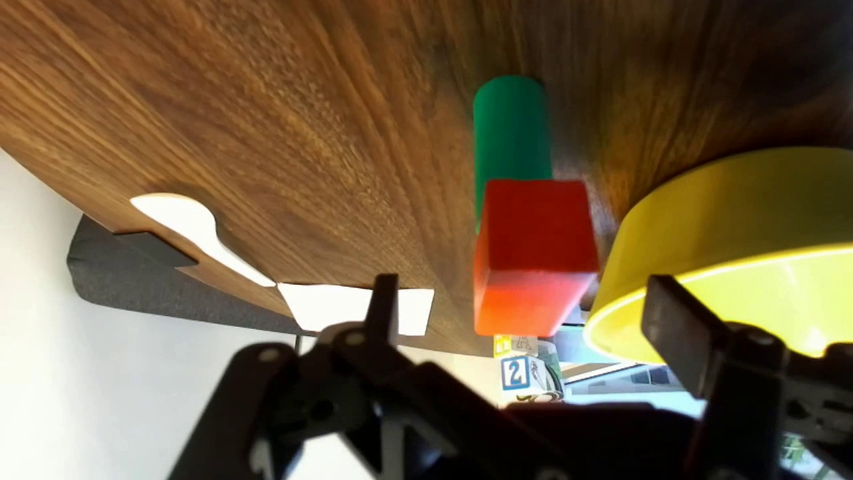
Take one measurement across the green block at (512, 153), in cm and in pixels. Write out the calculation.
Physical size ~ 2.8 cm
Endpoints: (474, 154), (551, 153)
Apparent size = sqrt((551 - 474)**2 + (154 - 153)**2) = 77 px
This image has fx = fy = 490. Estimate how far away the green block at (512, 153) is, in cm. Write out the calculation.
Depth = focal length * physical size / apparent size = 490 * 2.8 / 77 = 17.8 cm
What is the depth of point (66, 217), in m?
1.485
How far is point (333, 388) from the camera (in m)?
0.113
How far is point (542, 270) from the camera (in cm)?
13.8
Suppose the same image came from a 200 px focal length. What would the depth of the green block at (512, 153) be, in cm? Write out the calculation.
Depth = focal length * physical size / apparent size = 200 * 2.8 / 77 = 7.3 cm
